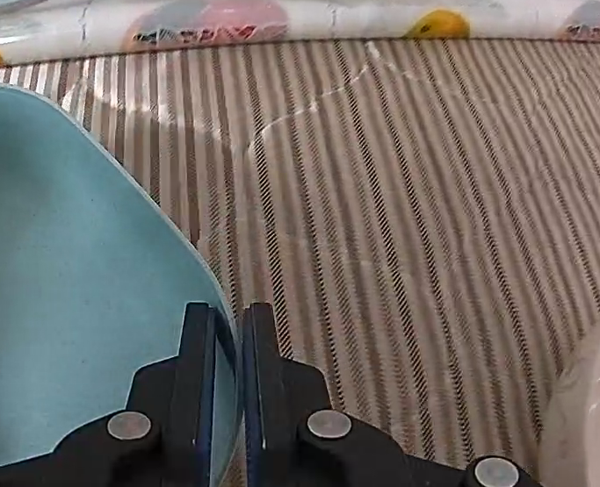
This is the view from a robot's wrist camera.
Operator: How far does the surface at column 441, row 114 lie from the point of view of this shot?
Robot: The camera sees the surface at column 441, row 114 at a depth of 25.6 cm.
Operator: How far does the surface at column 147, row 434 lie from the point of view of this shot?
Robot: The camera sees the surface at column 147, row 434 at a depth of 7.7 cm.
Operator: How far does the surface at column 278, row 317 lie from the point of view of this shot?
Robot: The camera sees the surface at column 278, row 317 at a depth of 20.2 cm.
